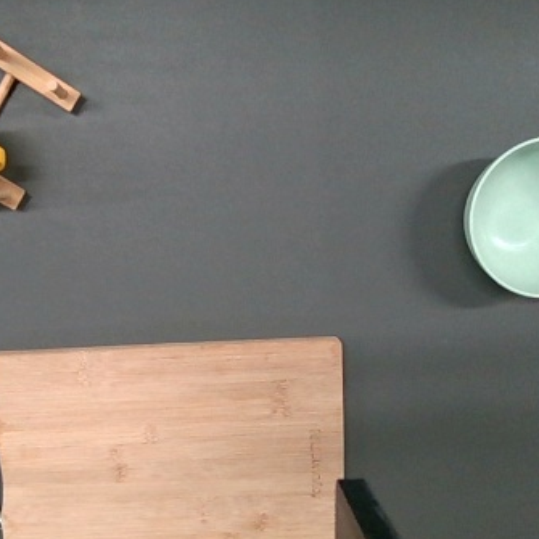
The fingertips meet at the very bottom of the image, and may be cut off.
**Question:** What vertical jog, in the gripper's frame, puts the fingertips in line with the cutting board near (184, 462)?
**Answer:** 0.142 m down.

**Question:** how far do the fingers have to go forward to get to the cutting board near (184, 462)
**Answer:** 0.415 m.

